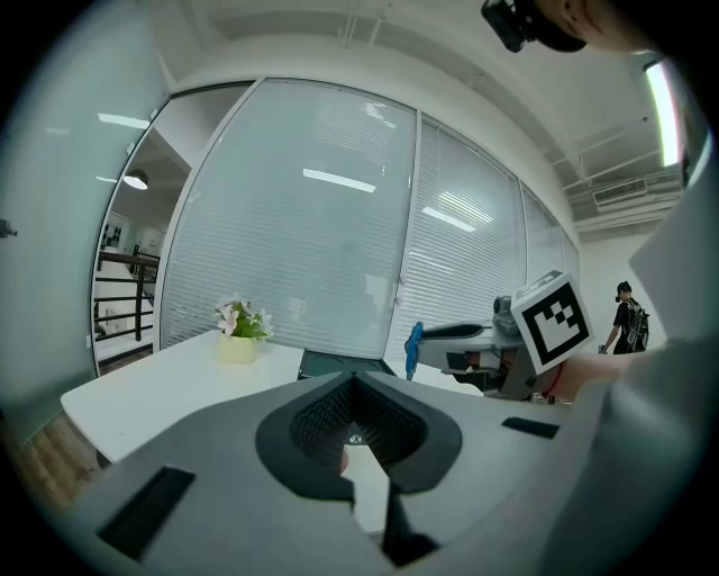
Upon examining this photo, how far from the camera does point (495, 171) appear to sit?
40.49 inches

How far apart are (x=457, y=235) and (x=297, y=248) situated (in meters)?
0.87

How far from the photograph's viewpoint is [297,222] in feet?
2.25

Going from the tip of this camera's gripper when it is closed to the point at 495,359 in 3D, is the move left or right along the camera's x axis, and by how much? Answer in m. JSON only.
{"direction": "right", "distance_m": 0.147}

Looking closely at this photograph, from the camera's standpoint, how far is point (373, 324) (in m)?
0.76

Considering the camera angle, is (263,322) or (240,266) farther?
(240,266)

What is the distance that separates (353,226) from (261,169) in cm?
53.5

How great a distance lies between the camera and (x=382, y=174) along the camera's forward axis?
0.78 meters

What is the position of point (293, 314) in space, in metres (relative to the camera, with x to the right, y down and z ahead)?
(-0.278, 0.109, 0.685)

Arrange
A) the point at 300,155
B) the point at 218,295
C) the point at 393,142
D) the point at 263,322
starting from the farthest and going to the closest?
1. the point at 393,142
2. the point at 300,155
3. the point at 218,295
4. the point at 263,322

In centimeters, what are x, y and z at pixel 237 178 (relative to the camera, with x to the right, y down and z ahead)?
(-57.9, -52.4, 61.8)

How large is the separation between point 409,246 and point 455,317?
47.6cm

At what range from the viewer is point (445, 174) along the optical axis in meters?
0.89

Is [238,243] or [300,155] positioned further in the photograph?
[300,155]

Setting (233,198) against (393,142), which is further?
(393,142)

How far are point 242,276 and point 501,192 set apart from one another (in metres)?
1.84

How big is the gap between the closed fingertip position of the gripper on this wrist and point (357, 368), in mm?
384

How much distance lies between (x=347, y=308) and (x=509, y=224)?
138.5 centimetres

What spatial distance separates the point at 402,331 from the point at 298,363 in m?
0.49

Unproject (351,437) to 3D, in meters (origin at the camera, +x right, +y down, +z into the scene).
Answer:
(-0.015, 0.261, 0.242)

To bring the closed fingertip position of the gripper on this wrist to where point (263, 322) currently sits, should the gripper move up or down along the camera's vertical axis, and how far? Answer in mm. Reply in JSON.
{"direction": "down", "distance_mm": 59}

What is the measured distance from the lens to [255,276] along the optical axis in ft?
2.13

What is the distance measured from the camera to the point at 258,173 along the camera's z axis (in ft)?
2.10

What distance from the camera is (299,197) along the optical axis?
687 millimetres

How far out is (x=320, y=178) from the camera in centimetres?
70.8

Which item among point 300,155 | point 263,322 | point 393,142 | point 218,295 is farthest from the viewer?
point 393,142

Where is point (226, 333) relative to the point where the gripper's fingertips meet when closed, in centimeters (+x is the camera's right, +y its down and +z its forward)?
(-38.0, 7.2, 28.4)
